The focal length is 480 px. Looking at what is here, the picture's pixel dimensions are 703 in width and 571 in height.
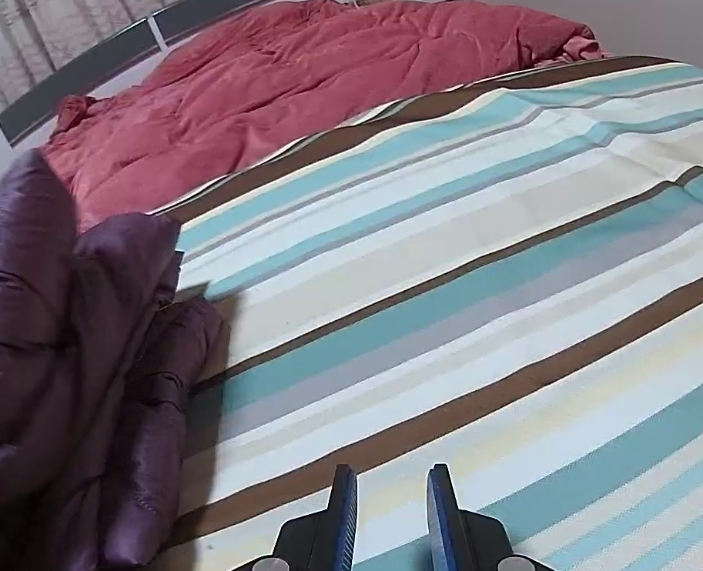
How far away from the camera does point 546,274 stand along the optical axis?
23.1cm

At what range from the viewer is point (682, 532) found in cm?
11.2

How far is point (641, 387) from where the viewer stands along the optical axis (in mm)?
162

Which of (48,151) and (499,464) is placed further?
(48,151)

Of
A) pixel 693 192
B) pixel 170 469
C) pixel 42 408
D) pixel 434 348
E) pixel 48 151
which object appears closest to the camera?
pixel 42 408

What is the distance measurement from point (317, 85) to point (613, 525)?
809 mm

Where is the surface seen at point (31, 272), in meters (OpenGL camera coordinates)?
(-0.128, 0.011, -0.160)

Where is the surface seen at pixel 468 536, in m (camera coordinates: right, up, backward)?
(0.022, -0.047, -0.079)

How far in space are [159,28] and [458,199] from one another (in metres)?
2.259

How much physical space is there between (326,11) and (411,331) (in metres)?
1.858

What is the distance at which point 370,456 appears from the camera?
0.591 ft

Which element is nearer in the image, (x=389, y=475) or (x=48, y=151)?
(x=389, y=475)

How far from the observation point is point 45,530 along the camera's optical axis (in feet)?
0.468

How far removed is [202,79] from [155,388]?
100.1 centimetres

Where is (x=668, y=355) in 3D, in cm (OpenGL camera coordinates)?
(13.4, -2.5, -16.8)

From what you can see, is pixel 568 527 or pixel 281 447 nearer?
pixel 568 527

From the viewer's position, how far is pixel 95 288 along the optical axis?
0.195 meters

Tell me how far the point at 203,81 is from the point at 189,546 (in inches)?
41.30

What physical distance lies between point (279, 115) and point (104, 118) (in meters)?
1.266

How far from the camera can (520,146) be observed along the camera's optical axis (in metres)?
0.344

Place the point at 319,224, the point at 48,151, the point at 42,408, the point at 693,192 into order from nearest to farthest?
1. the point at 42,408
2. the point at 693,192
3. the point at 319,224
4. the point at 48,151

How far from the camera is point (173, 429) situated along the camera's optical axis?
0.201 meters

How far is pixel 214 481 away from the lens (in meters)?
0.193
